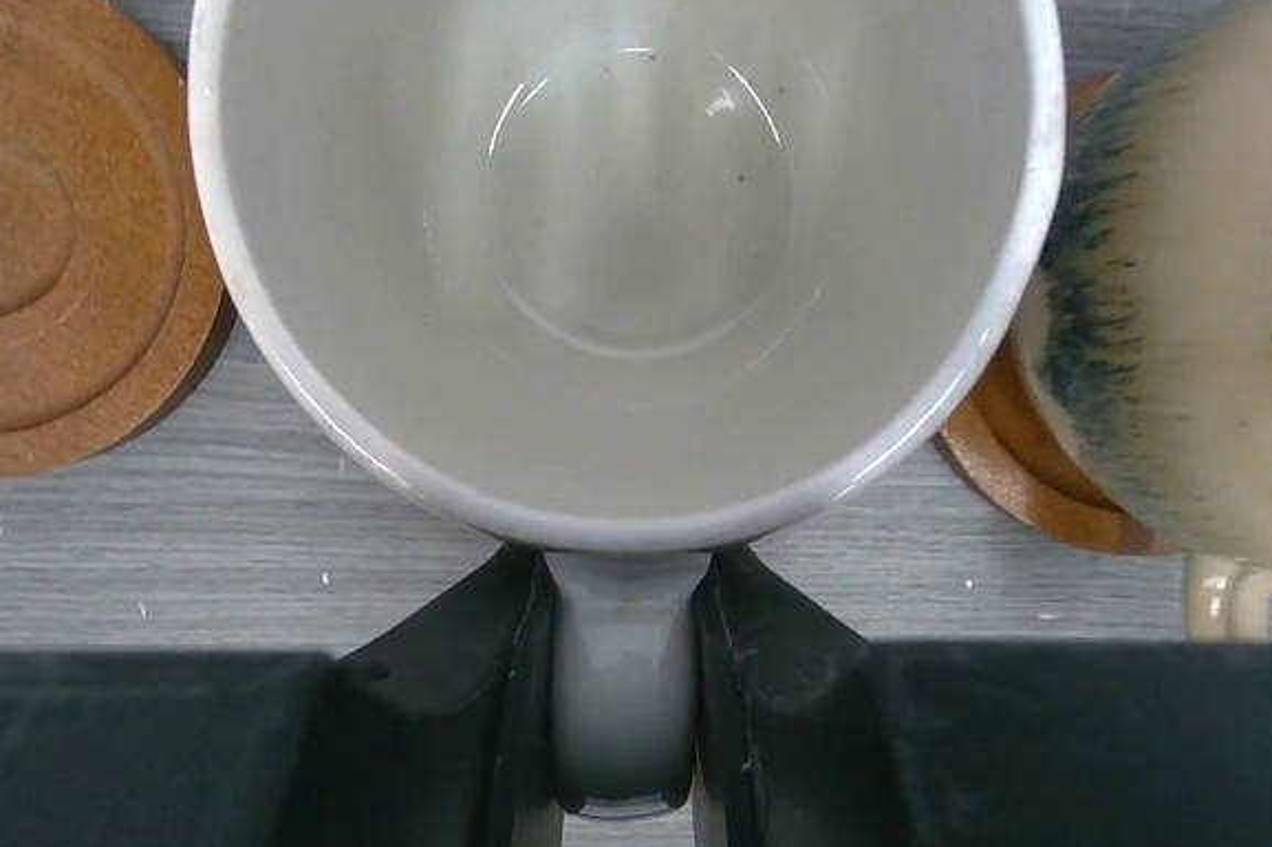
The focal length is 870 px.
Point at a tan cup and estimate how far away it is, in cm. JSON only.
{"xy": [1237, 312], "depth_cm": 11.0}
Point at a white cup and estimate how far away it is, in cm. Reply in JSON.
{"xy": [622, 179], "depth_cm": 14.4}
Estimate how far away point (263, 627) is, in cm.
20.1
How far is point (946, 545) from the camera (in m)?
0.207
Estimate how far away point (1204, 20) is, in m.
0.134
